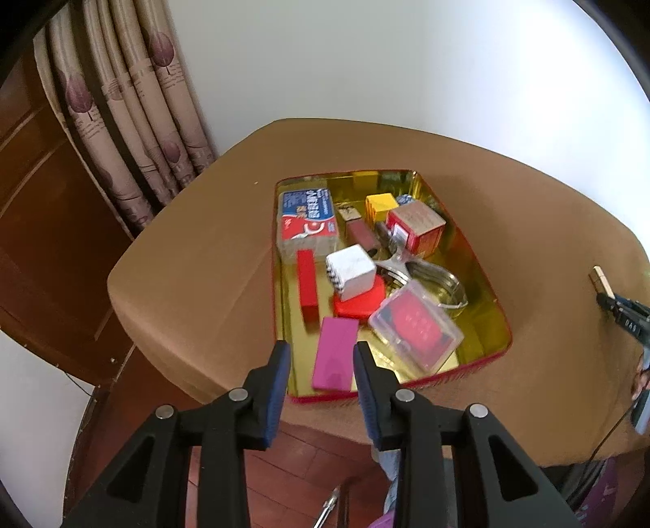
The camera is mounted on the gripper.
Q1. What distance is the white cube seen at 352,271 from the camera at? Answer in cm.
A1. It's about 20.4 cm away.

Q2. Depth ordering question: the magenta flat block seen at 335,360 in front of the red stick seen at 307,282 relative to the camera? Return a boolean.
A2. True

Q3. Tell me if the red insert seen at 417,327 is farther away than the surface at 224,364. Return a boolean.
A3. False

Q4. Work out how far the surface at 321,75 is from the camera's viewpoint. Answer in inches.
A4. Maybe 18.8 in.

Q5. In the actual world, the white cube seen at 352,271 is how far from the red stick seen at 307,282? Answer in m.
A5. Estimated: 0.043 m.

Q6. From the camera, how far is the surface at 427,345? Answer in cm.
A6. Estimated at 18.1 cm.

